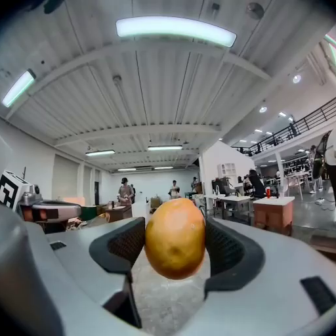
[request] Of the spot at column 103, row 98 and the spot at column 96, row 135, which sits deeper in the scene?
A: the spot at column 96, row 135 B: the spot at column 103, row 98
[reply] A
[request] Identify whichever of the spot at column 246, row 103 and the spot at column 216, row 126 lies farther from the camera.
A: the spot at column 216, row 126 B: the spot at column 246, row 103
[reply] A
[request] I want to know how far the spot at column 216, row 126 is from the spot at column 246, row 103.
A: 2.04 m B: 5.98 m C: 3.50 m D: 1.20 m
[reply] D
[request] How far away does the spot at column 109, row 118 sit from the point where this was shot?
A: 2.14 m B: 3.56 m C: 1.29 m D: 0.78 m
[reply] A
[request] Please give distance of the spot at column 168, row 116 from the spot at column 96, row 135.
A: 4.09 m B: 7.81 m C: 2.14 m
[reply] C
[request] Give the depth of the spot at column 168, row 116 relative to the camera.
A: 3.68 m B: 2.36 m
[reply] B
